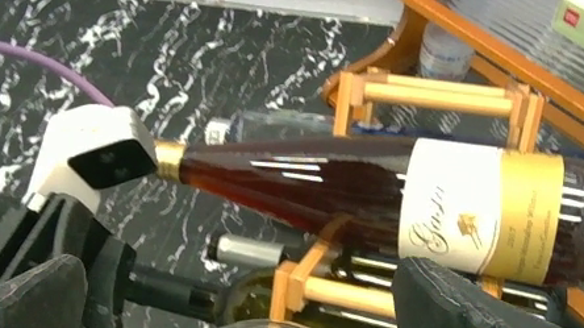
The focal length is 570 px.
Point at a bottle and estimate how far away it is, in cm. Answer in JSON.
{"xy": [487, 208], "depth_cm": 30.6}
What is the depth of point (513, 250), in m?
0.30
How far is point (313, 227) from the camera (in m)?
0.36
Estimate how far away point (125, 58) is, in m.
0.80
